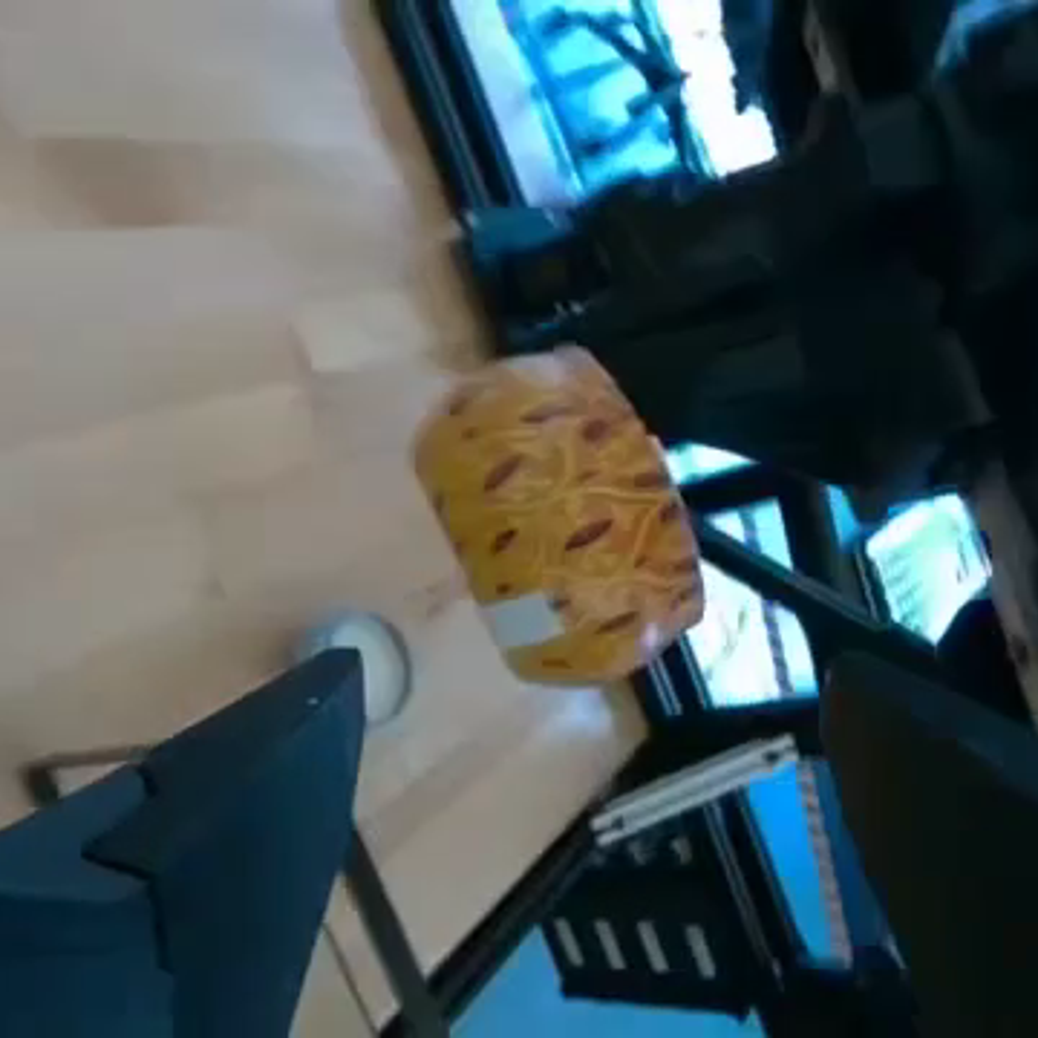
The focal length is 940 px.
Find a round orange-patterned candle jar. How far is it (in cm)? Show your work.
Location: (557, 520)
Opposite edges: (494, 365), (634, 669)
Size in pixels = sqrt((634 - 494)^2 + (669 - 365)^2) = 335 px
Real size: about 5.8 cm
Depth = focal length * real size / size in pixels = 940 * 5.8 / 335 = 16.3 cm
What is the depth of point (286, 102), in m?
0.58
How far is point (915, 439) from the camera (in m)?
0.16
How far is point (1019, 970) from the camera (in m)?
0.07
